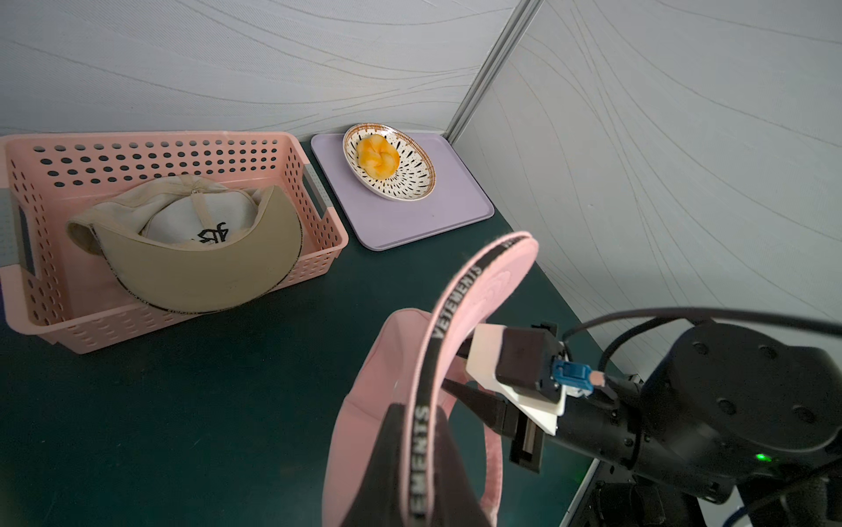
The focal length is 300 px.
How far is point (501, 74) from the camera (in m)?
0.730
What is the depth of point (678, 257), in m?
0.558
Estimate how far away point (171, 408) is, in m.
0.301
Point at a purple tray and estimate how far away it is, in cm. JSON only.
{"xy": [438, 215], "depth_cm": 63.7}
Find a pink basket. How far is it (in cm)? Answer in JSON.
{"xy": [137, 159], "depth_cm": 36.5}
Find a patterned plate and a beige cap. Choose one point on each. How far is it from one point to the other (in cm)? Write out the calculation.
Patterned plate: at (409, 178), depth: about 64.1 cm
Beige cap: at (195, 269), depth: about 29.6 cm
Offset across the image: about 26.7 cm
Depth offset = 64.1 - 29.6 = 34.5 cm
Straight-line distance = sqrt(offset across the image^2 + depth offset^2) = sqrt(26.7^2 + 34.5^2) = 43.6 cm
